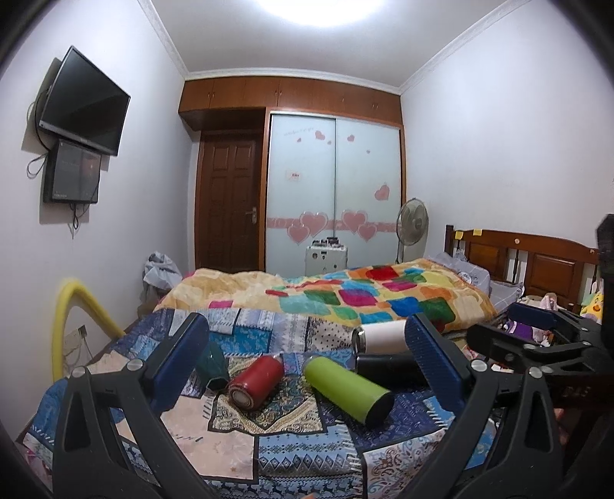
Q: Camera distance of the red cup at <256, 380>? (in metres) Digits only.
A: 0.34
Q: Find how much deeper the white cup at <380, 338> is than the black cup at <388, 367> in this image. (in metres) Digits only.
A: 0.09
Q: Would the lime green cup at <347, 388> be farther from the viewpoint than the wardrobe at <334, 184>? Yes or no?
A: No
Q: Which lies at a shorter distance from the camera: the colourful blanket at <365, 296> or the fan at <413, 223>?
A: colourful blanket
